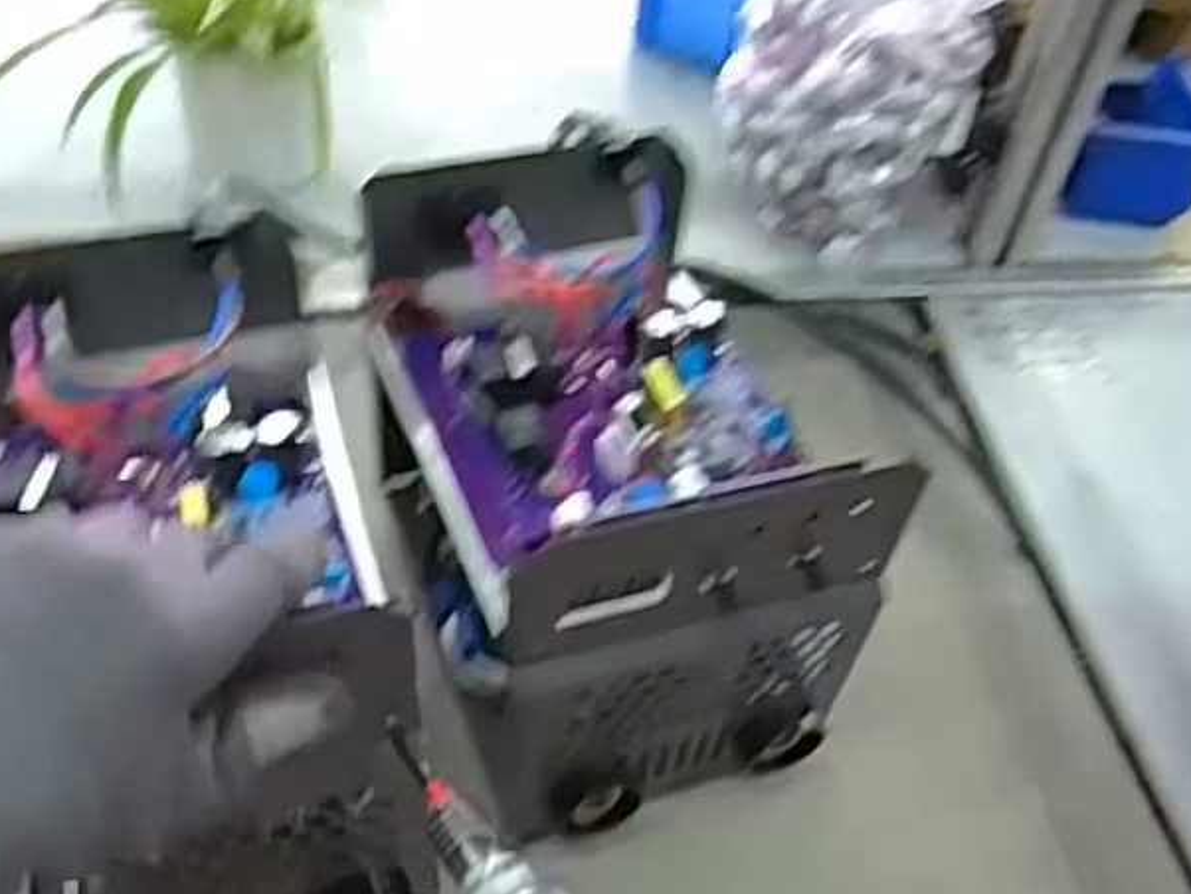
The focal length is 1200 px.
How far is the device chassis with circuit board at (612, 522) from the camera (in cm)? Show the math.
Endpoints: (566, 119), (793, 764)
Actual size ≈ 29.4 cm
Size in the image = sqrt((793 - 566)^2 + (764 - 119)^2) = 684 px
Depth = focal length * actual size / size in the image = 1200 * 29.4 / 684 = 51.6 cm
